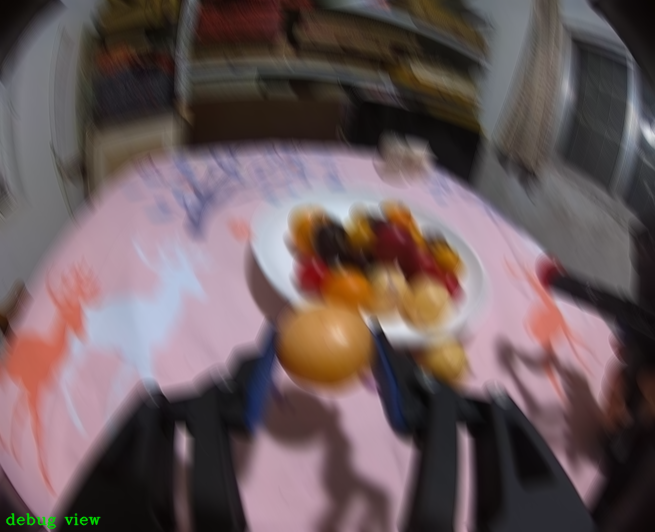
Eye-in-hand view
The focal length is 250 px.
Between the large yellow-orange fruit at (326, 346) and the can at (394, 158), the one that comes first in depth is the large yellow-orange fruit.
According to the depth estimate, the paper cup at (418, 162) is 53.2 cm from the camera.
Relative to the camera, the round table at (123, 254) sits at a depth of 22.2 cm.
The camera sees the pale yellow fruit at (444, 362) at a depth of 15.1 cm.
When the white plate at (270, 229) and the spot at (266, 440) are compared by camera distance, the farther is the white plate at (270, 229).
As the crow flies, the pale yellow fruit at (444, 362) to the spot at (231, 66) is 144.8 cm.
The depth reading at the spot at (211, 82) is 95.9 cm.
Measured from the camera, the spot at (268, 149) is 58.1 cm away.
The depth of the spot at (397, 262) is 21.5 cm.
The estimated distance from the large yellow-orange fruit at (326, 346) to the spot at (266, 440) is 9.1 cm.
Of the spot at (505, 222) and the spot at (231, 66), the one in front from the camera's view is the spot at (505, 222).
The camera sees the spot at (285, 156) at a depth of 54.8 cm.
